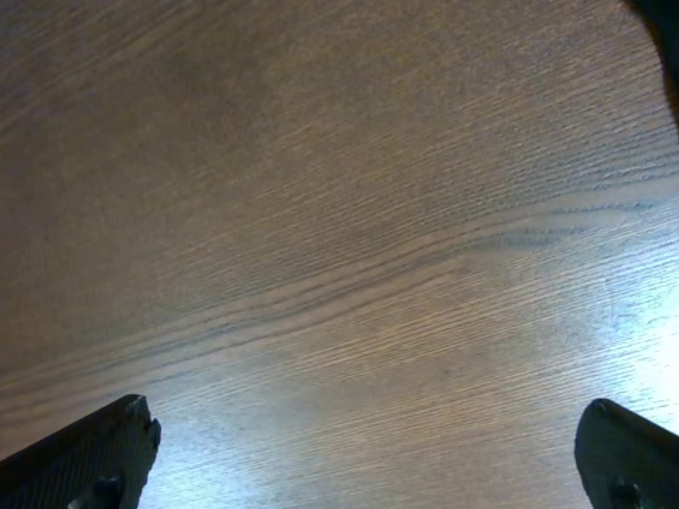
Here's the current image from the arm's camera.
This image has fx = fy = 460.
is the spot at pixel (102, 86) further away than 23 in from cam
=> no
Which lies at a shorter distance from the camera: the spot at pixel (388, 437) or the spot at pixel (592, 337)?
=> the spot at pixel (592, 337)
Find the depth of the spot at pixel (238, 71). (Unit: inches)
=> approximately 9.7 in
